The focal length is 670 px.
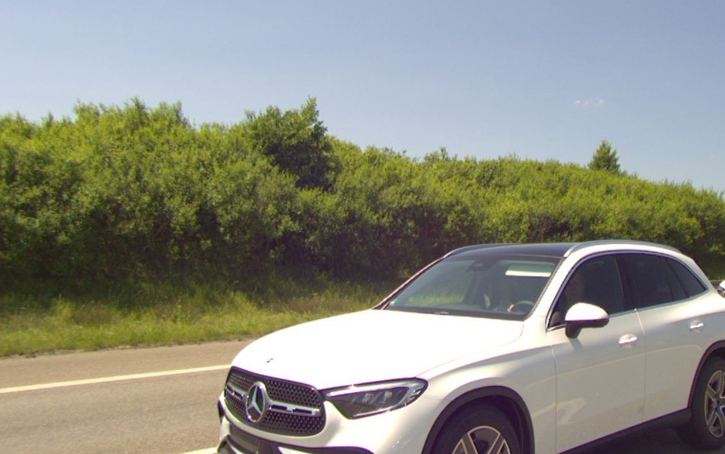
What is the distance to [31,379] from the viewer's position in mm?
8562

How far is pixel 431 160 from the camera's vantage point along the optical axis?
42.7m

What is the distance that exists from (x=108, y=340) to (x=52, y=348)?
0.94 m

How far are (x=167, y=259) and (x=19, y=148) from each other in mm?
5378

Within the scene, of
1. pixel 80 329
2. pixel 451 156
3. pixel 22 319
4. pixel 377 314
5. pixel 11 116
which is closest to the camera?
pixel 377 314

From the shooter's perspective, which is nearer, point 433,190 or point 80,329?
point 80,329

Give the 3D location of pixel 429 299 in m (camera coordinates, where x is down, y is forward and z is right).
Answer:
(0.57, 5.38, 0.55)

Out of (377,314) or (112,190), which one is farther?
(112,190)

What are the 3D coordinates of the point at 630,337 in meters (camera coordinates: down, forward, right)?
(0.71, 4.40, 1.82)

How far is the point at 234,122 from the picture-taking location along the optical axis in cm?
2841

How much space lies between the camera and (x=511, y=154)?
4417 centimetres

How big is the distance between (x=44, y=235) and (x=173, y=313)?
4473 mm

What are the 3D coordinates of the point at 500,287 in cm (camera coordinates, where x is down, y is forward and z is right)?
(54, 614, 128)

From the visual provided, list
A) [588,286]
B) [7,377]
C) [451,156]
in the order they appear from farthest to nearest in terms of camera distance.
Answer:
[451,156]
[7,377]
[588,286]

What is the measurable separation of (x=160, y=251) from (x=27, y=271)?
5.76m

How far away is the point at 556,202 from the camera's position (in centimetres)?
3596

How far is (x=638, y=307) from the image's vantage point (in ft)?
14.7

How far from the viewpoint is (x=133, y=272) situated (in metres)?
21.1

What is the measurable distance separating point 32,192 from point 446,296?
1614 centimetres

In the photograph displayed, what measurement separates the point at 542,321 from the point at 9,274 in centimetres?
1801

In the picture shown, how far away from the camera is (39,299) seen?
1755 cm

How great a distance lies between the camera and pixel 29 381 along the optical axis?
8360 mm

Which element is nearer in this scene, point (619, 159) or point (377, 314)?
point (377, 314)
